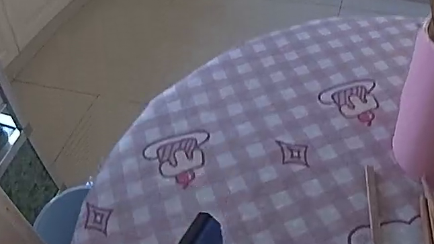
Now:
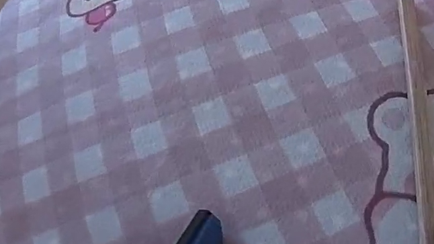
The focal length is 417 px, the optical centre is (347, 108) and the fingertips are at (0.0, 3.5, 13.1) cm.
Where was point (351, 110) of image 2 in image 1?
[338, 235]
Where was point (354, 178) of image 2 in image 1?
out of view
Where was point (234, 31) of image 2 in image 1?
[270, 192]
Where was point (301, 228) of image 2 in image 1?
out of view
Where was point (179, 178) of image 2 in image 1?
out of view
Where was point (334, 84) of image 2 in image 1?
[329, 222]
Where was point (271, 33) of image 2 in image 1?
[291, 193]
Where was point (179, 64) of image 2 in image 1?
[241, 211]
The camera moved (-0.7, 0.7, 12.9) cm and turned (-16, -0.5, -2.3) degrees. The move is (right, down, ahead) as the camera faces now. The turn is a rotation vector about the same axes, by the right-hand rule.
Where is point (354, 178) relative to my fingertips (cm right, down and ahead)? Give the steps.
In image 1: out of view, so can't triangulate
Estimated depth ≈ 13.5 cm
Right of the camera = (x - centre x) · depth / focal length = (354 - 347) · 13.5 / 417 = 0.2 cm
Down from the camera = (y - centre y) · depth / focal length = (178 - 108) · 13.5 / 417 = 2.3 cm
Offset = (right, down, depth) - fingertips = (0.2, 2.3, 13.5) - (0.0, 3.5, 13.1) = (0.2, -1.2, 0.4) cm
Is that point where the fingertips would close? maybe
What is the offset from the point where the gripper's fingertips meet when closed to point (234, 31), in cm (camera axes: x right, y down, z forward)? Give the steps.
In image 1: (270, 192)
Lens distortion: small
With the camera's turn undone = (270, 192) rotated by (16, 0.5, 2.3) degrees = (274, 71)
Shift in x = 274 - 234 = 40 px
Pixels from centre = 274 - 347 = -73 px
Depth = (focal length · move right - pixels from centre · move ahead) / shift = (417 · (-0.7) - (-73) · 12.9) / 40 = (-291.9 - (-941.7)) / 40 = 649.8 / 40 = 16.2 cm
Right of the camera ≈ -4.6 cm
Down from the camera ≈ -3.1 cm
Offset = (right, down, depth) - fingertips = (-4.6, -3.1, 16.2) - (0.0, 3.5, 13.1) = (-4.6, -6.6, 3.1) cm
Is that point where the fingertips would close? no
